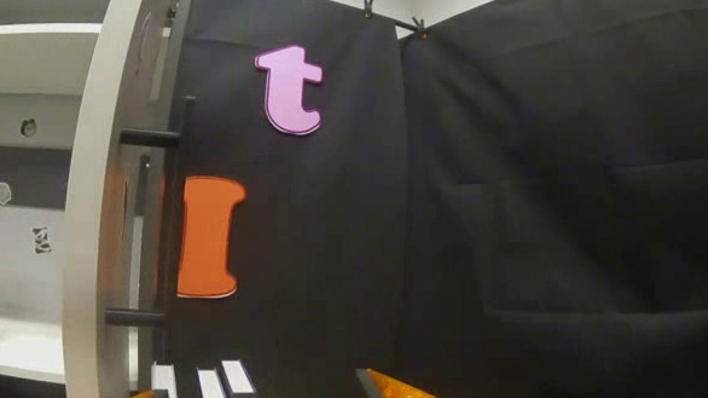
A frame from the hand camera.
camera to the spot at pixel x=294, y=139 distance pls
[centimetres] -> about 94.0 cm
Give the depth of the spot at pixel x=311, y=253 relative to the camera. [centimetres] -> about 92.7 cm
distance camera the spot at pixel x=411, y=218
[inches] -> about 42.2 in
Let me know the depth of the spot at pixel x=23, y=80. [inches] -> about 17.2 in
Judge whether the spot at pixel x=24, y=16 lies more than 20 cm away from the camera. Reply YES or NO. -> YES
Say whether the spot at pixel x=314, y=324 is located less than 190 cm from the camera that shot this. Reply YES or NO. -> YES
